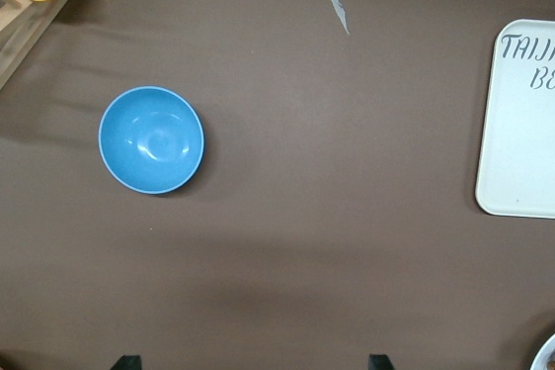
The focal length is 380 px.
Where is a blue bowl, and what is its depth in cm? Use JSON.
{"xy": [151, 130], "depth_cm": 51.7}
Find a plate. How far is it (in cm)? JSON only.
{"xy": [535, 173], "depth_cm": 54.3}
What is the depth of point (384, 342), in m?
0.576
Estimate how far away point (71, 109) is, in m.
0.529
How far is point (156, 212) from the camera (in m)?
0.549
